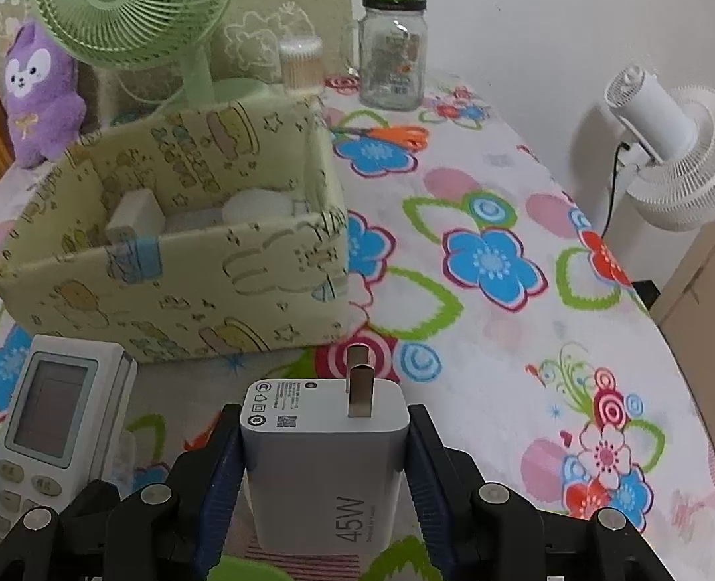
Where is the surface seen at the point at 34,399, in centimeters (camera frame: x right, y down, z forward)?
(-11.2, 3.7, 10.6)

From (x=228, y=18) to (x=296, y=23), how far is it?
0.311 ft

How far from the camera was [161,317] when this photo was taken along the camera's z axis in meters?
0.192

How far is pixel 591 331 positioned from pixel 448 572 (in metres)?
0.240

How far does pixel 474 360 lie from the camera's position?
238 mm

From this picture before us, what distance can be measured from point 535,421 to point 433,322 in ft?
0.292

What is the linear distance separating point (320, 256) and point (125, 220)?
170mm

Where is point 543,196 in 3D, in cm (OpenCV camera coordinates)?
(17.7, -9.0, 35.3)

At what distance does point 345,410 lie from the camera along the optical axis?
0.107 meters

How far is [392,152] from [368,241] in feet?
0.442

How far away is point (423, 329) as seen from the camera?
0.252m

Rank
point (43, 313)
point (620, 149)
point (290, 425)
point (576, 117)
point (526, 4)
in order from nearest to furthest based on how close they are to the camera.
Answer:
point (290, 425) < point (43, 313) < point (526, 4) < point (620, 149) < point (576, 117)

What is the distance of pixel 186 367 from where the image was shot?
0.231 meters

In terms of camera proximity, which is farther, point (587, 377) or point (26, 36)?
point (26, 36)

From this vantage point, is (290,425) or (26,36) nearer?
(290,425)

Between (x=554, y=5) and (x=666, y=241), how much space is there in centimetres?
86.8

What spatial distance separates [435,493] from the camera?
77mm

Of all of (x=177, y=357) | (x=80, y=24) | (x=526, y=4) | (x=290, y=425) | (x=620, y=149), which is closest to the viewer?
(x=290, y=425)

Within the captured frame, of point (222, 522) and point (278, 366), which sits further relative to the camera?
point (278, 366)

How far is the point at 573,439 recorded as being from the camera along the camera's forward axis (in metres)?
0.203

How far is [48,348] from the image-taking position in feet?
0.387

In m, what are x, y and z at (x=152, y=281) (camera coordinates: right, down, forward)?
(-0.094, -0.005, 0.171)

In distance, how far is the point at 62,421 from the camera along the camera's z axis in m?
0.103
